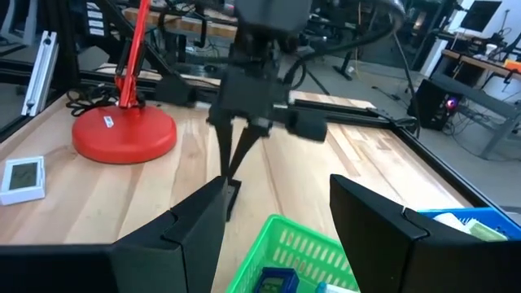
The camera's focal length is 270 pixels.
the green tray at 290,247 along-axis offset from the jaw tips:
11.6 cm
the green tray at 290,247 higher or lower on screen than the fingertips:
lower
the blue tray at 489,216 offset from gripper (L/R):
28.9 cm right
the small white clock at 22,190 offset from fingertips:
26.5 cm left, 9.0 cm down, 15.0 cm forward
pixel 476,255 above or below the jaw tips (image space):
below
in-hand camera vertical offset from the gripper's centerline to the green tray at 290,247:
13.4 cm down
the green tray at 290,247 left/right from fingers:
2.0 cm right
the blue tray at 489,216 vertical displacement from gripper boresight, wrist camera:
15.2 cm down
